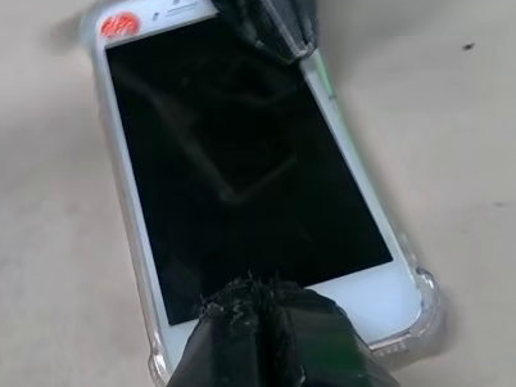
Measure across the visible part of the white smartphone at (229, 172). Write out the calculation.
True size ≈ 5.6 cm
Edge pixels: (123, 195), (353, 147)
Size in pixels = √((353 − 123)² + (195 − 147)²) = 235 px
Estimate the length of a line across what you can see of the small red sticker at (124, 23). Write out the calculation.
True size ≈ 1.2 cm
Edge pixels: (100, 27), (139, 22)
Size in pixels = √((139 − 100)² + (27 − 22)²) = 39 px
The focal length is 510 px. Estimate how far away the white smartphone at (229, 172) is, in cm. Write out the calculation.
Distance = focal length × true size / size in pixels = 510 × 5.6 / 235 = 12.2 cm
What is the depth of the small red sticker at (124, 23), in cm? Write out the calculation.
Distance = focal length × true size / size in pixels = 510 × 1.2 / 39 = 15.7 cm
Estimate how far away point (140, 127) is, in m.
0.131
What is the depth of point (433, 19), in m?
0.135
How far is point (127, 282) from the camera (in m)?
0.117
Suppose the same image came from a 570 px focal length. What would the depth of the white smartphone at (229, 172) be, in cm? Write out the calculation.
Distance = focal length × true size / size in pixels = 570 × 5.6 / 235 = 13.6 cm
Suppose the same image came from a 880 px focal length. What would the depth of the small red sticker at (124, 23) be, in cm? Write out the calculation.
Distance = focal length × true size / size in pixels = 880 × 1.2 / 39 = 27.1 cm
